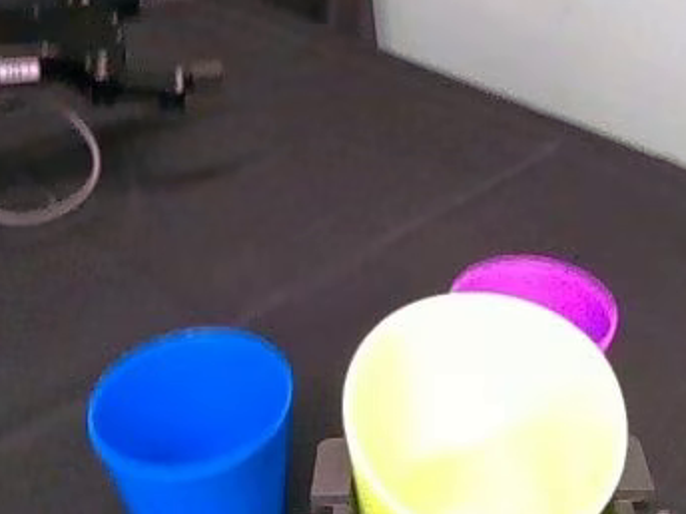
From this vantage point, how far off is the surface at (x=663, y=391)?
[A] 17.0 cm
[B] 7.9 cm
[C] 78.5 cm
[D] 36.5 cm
[D]
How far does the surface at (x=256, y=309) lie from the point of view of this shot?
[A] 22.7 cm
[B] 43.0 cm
[B]
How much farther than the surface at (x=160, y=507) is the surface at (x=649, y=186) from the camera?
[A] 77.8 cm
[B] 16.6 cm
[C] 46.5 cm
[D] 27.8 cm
[D]
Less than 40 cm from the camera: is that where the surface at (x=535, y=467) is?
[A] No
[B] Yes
[B]
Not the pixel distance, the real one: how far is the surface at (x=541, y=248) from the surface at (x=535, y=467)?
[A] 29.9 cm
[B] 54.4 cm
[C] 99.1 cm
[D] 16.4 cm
[A]
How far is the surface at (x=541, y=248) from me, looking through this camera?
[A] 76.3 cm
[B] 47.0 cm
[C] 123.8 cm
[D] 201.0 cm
[B]
